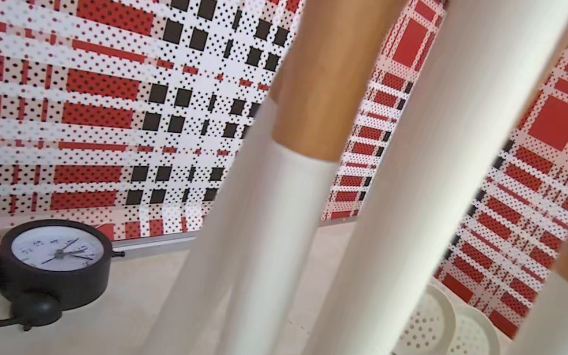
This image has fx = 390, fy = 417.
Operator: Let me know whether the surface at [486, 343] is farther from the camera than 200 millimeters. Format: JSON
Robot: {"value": true}
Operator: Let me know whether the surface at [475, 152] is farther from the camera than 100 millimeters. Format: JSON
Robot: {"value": false}
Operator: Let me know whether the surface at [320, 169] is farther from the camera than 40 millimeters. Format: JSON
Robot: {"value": true}
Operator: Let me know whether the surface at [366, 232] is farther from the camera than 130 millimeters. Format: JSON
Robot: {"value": false}
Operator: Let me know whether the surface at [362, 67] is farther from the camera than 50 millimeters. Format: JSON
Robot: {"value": true}
